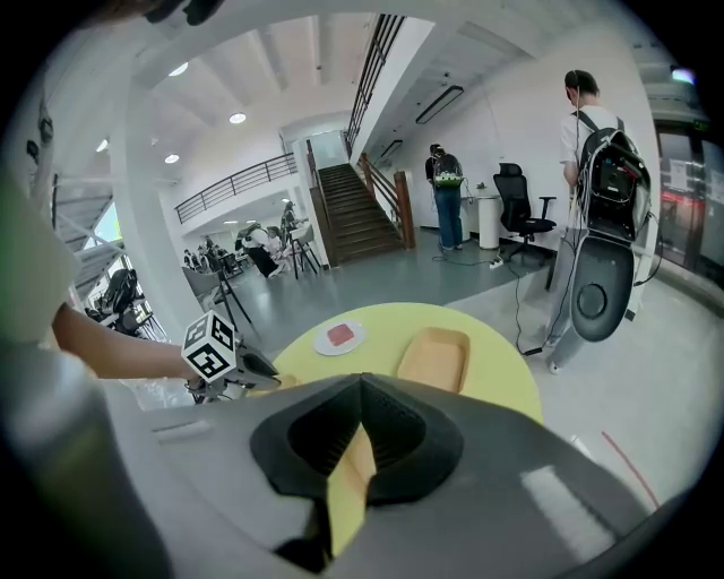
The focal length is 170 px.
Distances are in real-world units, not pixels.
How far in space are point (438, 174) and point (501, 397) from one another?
2482 mm

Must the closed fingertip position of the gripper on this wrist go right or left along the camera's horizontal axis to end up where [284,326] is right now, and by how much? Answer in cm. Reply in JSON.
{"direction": "left", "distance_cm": 70.1}

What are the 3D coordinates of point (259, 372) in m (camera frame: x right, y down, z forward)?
(-0.206, 0.168, 0.298)

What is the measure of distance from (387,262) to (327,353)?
2.15 metres

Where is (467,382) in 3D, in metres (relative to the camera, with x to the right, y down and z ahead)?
(0.198, 0.173, 0.265)

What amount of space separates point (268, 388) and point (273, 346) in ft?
3.65

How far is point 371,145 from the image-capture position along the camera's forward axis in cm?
339.0

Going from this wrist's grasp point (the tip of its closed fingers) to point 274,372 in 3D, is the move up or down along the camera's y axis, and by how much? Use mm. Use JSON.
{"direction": "down", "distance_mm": 123}

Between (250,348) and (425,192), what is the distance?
15.725ft

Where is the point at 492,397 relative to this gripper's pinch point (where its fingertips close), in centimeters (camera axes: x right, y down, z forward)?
(23.5, 13.5, 11.8)

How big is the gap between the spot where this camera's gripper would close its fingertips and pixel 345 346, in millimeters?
333

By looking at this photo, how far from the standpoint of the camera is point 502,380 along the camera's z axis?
24.4 centimetres

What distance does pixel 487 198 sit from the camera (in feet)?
5.95

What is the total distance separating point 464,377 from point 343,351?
0.900 ft

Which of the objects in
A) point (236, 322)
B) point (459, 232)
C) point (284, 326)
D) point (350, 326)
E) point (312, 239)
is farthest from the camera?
point (312, 239)

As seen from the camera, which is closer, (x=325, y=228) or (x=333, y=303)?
(x=333, y=303)

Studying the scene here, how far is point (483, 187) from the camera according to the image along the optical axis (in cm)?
192.8

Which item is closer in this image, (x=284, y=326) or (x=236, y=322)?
(x=284, y=326)

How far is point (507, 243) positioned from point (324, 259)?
9.458ft

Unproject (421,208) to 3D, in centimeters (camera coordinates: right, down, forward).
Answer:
(167.3, -226.7, 436.8)

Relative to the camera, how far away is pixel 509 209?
1423 mm

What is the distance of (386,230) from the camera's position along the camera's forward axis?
325.5cm

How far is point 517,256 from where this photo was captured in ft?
5.44

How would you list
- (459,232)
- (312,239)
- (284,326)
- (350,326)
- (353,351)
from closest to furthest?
(353,351) < (350,326) < (284,326) < (459,232) < (312,239)

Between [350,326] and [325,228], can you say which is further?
[325,228]

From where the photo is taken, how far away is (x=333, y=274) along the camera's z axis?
2532mm

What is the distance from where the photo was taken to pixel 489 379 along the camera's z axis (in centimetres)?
25.7
